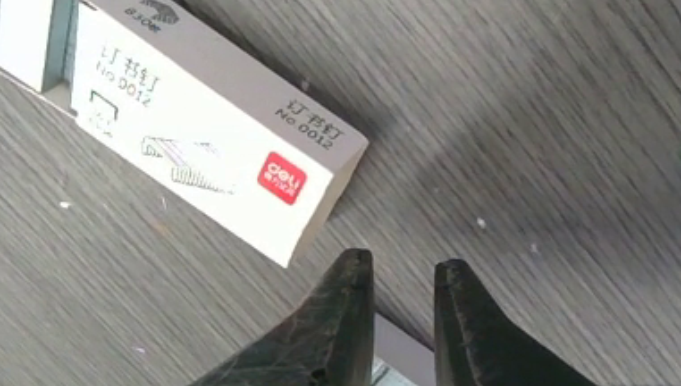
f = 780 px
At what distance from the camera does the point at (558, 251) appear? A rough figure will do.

151 millimetres or so.

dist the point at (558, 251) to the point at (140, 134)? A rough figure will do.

Best guess: 86 millimetres.

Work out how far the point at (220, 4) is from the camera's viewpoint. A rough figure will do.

Depth: 153 millimetres.

